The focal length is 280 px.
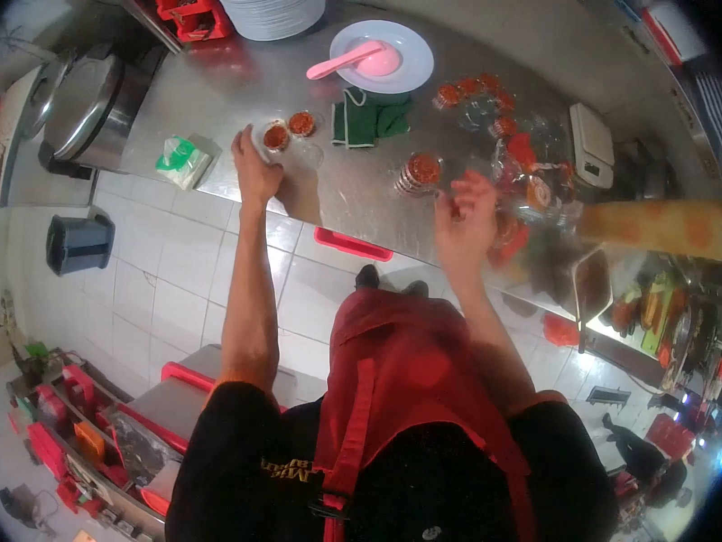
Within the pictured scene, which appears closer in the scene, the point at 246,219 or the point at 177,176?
the point at 246,219

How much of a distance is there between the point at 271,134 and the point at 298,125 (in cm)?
5.7

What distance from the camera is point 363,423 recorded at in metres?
0.254

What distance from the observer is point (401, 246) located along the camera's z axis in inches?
21.65

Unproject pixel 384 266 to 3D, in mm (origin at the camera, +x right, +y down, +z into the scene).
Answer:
(119, -24, 1441)

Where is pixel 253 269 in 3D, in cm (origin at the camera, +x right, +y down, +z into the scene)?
(-15.3, -0.2, 37.5)

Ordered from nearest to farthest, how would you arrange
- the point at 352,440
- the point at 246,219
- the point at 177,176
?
the point at 352,440, the point at 246,219, the point at 177,176

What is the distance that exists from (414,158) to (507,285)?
1.244 ft

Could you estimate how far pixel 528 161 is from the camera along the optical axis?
1.722ft

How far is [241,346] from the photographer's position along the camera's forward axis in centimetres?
33.3

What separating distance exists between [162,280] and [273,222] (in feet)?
2.650

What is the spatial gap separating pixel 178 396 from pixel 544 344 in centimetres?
226.6

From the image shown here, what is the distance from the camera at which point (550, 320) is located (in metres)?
1.209

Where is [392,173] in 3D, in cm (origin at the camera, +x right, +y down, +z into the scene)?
(6.6, -19.6, 53.5)

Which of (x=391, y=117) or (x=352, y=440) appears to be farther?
(x=391, y=117)

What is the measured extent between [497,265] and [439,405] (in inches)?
16.27

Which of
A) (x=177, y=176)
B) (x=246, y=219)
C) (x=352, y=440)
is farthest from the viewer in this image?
(x=177, y=176)

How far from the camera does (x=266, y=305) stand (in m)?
0.376

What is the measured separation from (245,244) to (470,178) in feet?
1.074

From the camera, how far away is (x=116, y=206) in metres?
1.255

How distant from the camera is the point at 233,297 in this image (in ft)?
1.186

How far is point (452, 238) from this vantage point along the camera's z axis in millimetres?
332
